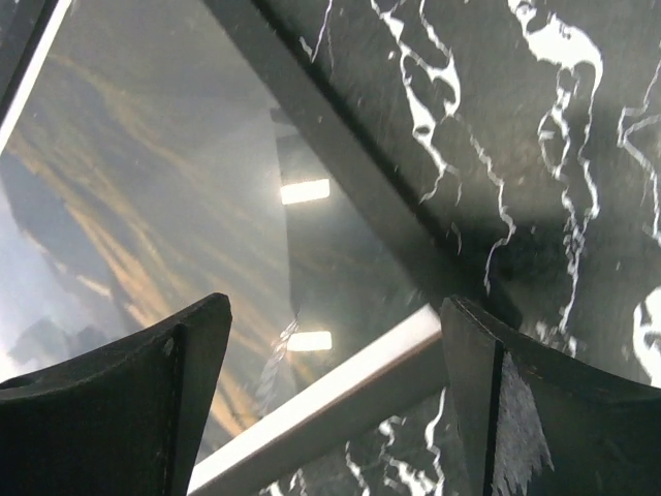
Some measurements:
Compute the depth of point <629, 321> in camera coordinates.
0.176 m.
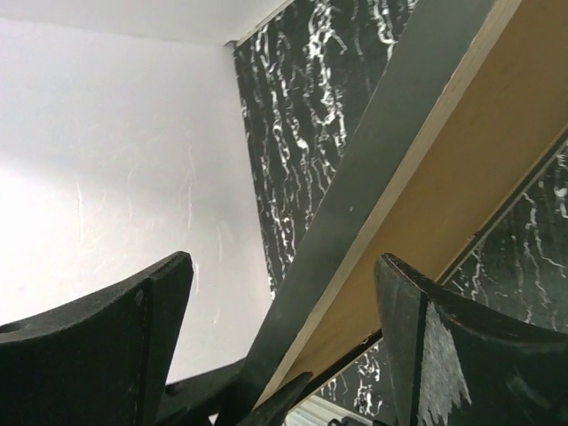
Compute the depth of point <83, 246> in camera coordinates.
0.654 m.
